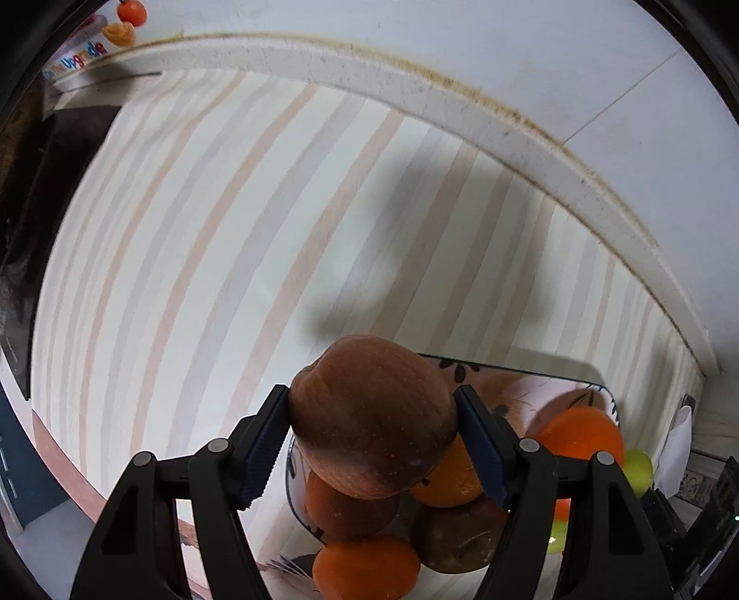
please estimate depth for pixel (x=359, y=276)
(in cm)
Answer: 17.8 cm
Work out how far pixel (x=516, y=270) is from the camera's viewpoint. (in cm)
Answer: 18.7 cm
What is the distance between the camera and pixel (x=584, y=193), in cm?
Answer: 16.6 cm
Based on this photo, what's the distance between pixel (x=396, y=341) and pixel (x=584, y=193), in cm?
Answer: 19.3 cm
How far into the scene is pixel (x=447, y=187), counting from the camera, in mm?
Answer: 185 mm
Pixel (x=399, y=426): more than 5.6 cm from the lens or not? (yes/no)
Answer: yes
